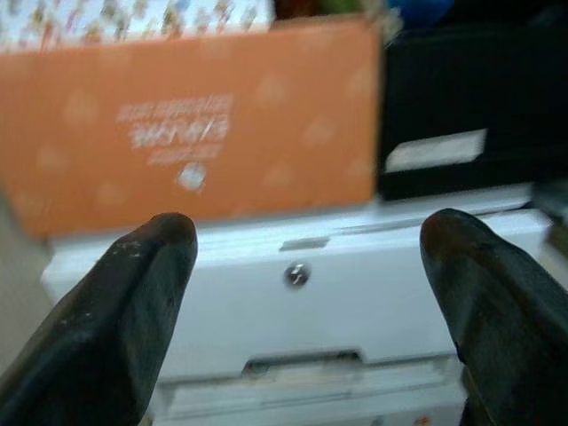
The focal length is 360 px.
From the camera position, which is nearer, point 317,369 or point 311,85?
point 311,85

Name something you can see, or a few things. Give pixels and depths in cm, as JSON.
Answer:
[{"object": "orange box", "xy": [205, 133], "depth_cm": 25.7}]

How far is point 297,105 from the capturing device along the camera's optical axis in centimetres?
25.1

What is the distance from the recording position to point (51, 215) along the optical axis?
11.18 inches

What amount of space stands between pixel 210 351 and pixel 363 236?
19.0 cm

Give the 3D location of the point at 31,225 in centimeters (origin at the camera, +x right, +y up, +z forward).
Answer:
(-19.7, -0.9, 27.9)

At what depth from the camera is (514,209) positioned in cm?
31.8

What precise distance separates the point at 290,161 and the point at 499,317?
21.7 centimetres

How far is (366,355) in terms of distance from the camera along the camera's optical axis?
37.5 cm

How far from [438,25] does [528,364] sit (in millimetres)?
233

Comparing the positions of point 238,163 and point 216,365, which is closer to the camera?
point 238,163

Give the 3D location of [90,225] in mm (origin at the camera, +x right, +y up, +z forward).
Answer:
(-159, -10, 292)

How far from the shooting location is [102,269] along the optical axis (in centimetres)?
6.5

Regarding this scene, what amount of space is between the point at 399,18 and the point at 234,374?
1.168 ft

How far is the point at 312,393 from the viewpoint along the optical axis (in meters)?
0.439

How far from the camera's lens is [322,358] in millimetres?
417

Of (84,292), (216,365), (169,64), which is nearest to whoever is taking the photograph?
(84,292)

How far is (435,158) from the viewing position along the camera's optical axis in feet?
0.899
